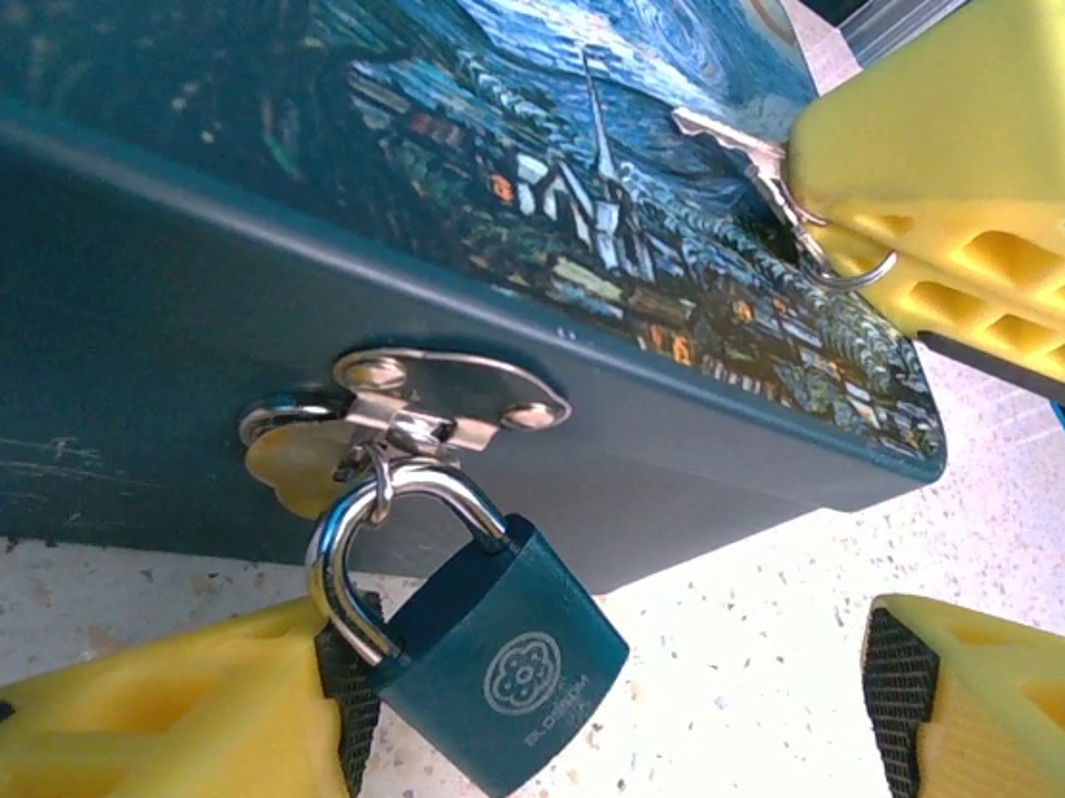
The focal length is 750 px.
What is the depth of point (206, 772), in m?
0.057
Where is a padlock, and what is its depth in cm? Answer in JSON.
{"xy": [501, 657], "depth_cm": 8.2}
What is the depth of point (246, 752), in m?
0.062
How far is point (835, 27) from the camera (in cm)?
60.2
